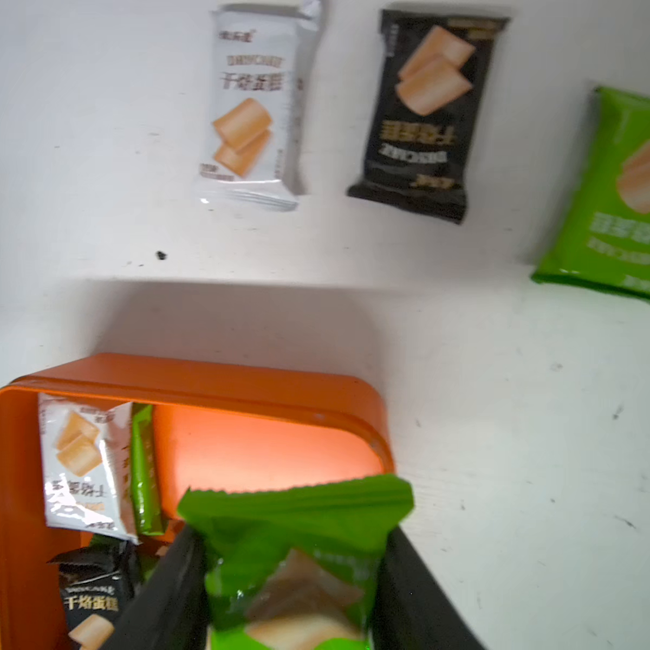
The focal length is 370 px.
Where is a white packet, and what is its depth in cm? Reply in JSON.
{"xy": [266, 39], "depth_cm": 16.7}
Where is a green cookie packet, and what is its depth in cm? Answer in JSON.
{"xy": [294, 545], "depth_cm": 7.6}
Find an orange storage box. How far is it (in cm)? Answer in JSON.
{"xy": [248, 441], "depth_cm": 20.3}
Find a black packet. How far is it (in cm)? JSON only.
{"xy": [439, 48], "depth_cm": 15.3}
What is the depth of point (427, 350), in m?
0.18
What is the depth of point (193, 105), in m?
0.19
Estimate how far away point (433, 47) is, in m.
0.15
